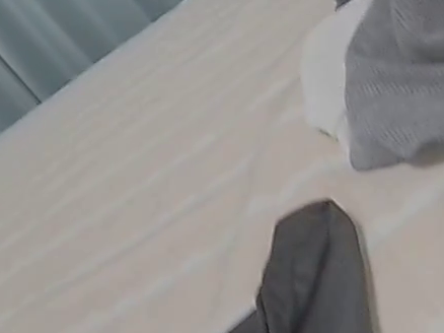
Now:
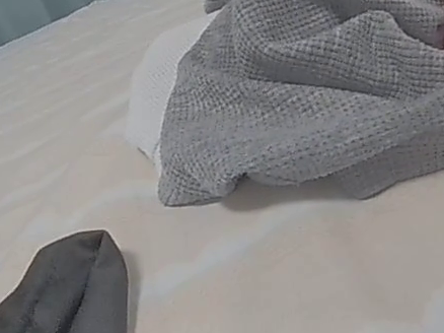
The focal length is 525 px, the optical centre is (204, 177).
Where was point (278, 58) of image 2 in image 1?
[437, 46]
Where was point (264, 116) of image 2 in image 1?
[430, 91]
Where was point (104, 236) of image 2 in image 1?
[329, 202]
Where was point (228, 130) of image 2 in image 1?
[406, 106]
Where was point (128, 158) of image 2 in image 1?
[312, 139]
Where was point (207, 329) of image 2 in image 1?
[431, 255]
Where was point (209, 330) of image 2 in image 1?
[432, 255]
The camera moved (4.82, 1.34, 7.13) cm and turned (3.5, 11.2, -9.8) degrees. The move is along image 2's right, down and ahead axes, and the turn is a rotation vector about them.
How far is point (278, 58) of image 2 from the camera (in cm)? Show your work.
In image 1: (437, 46)
Lens distortion: too large to triangulate
Depth by eye ≈ 20.9 cm
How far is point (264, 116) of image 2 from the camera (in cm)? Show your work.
In image 1: (430, 91)
Lens distortion: too large to triangulate
Depth by eye ≈ 22.1 cm
